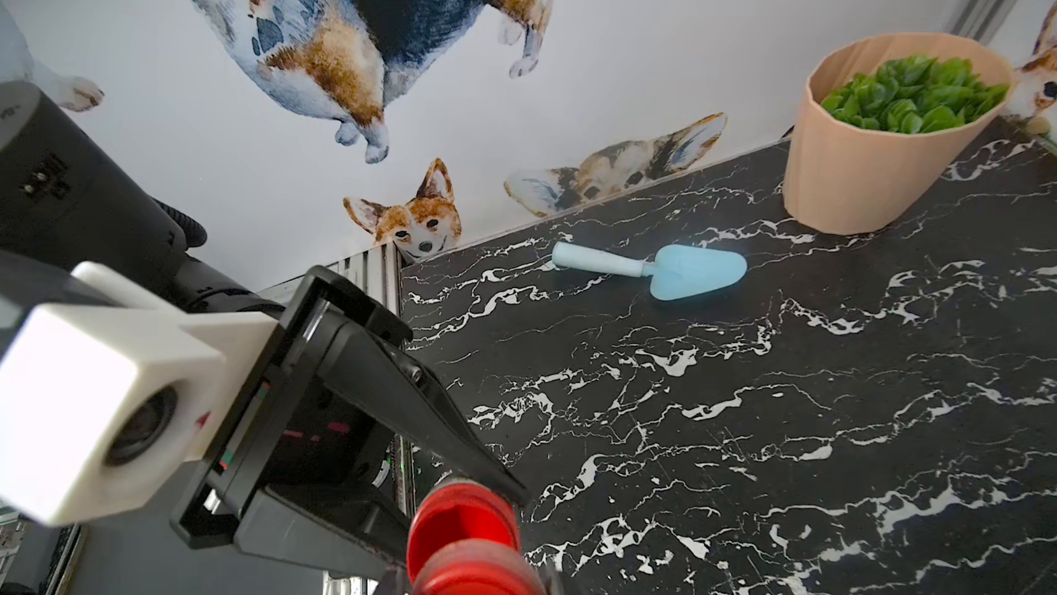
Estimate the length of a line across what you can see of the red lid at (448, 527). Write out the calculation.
Real size ≈ 3.1 cm
Opposite edges: (408, 539), (513, 510)
Size in the image = √((513 - 408)² + (539 - 510)²) = 109 px
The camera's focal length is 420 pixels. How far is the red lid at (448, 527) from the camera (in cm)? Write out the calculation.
Distance = focal length · real size / size in the image = 420 · 3.1 / 109 = 11.9 cm
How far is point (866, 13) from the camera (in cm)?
45.1
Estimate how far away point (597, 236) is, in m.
0.522
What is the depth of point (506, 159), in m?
0.537
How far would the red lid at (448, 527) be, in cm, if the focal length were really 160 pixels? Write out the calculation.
Distance = focal length · real size / size in the image = 160 · 3.1 / 109 = 4.6 cm
